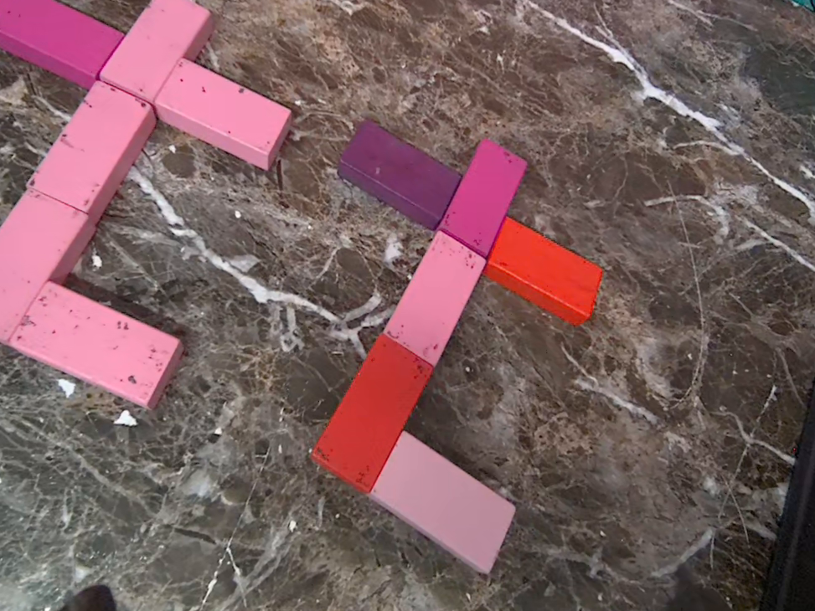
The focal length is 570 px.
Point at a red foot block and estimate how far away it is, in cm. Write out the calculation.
Pixel: (388, 386)
Edge pixels: (339, 476), (409, 352)
Size in pixels = sqrt((409 - 339)^2 + (476 - 352)^2) = 142 px
Physical size ≈ 6.0 cm
Depth = focal length * physical size / size in pixels = 570 * 6.0 / 142 = 24.1 cm
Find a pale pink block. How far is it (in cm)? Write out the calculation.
Pixel: (426, 490)
Edge pixels: (385, 462), (502, 542)
Size in pixels = sqrt((502 - 385)^2 + (542 - 462)^2) = 142 px
Physical size ≈ 6.0 cm
Depth = focal length * physical size / size in pixels = 570 * 6.0 / 142 = 24.1 cm
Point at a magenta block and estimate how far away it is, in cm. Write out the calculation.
Pixel: (47, 33)
Edge pixels: (34, 63), (62, 4)
Size in pixels = sqrt((62 - 34)^2 + (63 - 4)^2) = 65 px
Physical size ≈ 3.2 cm
Depth = focal length * physical size / size in pixels = 570 * 3.2 / 65 = 28.1 cm
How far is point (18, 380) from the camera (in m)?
0.239
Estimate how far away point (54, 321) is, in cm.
23.6
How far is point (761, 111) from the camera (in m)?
0.388
